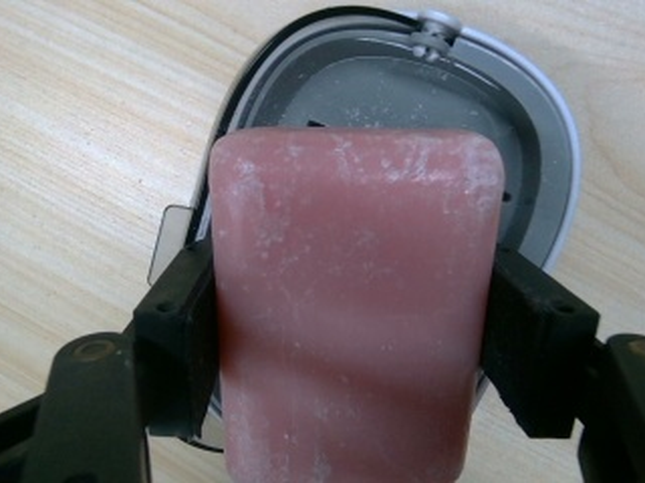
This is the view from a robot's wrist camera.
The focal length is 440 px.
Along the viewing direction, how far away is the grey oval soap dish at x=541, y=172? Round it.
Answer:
0.11m
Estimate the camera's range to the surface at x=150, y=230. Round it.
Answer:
0.17m
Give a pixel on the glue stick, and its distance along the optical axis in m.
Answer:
I can't find the glue stick in this picture.
